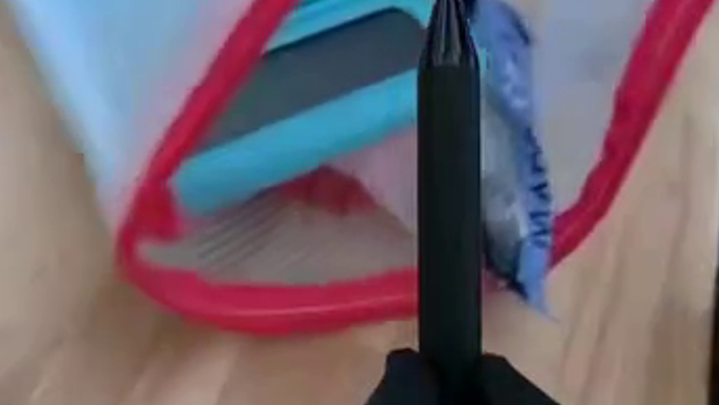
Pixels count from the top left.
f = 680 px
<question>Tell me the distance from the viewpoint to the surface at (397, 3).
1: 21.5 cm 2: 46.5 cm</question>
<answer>1</answer>
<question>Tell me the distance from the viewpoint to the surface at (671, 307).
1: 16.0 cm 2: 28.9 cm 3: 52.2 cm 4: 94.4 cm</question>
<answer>2</answer>
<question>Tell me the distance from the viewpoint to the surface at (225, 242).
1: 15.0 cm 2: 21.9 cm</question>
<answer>2</answer>
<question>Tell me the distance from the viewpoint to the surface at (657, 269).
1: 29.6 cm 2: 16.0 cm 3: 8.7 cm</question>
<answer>1</answer>
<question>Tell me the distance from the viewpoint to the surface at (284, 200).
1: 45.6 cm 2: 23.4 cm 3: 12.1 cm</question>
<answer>2</answer>
